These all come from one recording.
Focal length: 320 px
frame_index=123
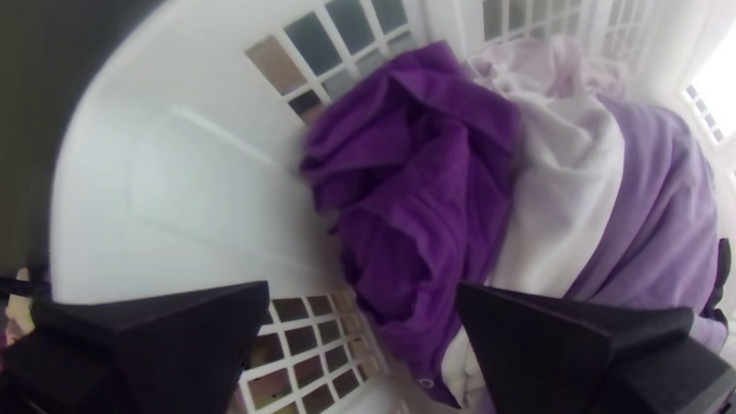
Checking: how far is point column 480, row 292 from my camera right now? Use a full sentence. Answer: From the viewpoint of this photo, point column 480, row 292 is 0.090 m away.
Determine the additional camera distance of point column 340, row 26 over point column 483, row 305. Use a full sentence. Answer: Point column 340, row 26 is farther from the camera than point column 483, row 305 by 0.054 m.
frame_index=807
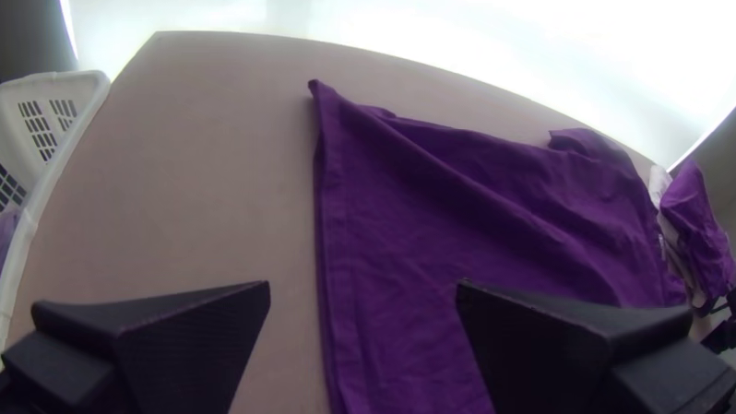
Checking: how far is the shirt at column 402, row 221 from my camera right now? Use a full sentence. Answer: The shirt at column 402, row 221 appears at a camera distance of 0.296 m.
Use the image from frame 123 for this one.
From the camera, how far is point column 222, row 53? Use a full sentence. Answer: The distance between the lens and point column 222, row 53 is 0.127 m.
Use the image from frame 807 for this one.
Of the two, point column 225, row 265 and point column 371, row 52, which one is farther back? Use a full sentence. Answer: Comparing point column 371, row 52 and point column 225, row 265, the more distant object is point column 371, row 52.
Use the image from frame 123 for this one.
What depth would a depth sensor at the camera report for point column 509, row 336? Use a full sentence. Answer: Relative to the camera, point column 509, row 336 sits at a depth of 0.072 m.
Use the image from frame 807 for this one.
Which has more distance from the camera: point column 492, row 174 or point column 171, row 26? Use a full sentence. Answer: Of point column 171, row 26 and point column 492, row 174, the more remote from the camera is point column 171, row 26.
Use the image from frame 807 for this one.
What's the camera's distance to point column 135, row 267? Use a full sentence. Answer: From where the picture was taken, point column 135, row 267 is about 0.212 m away.
